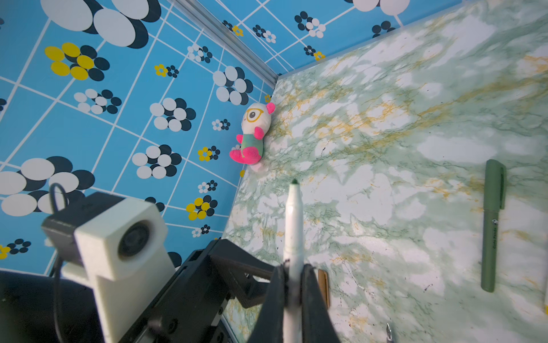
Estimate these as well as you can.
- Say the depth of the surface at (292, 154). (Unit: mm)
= 513
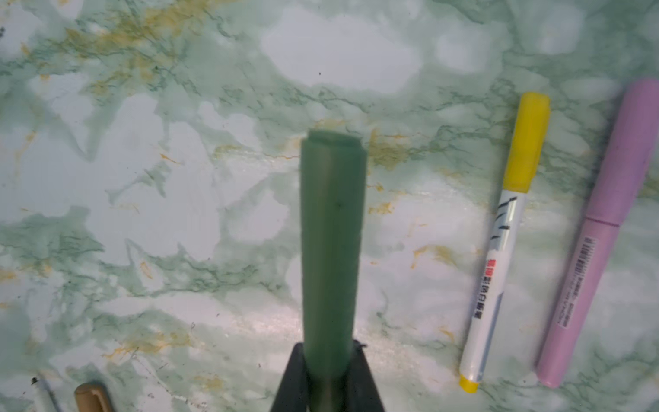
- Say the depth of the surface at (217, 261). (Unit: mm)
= 179
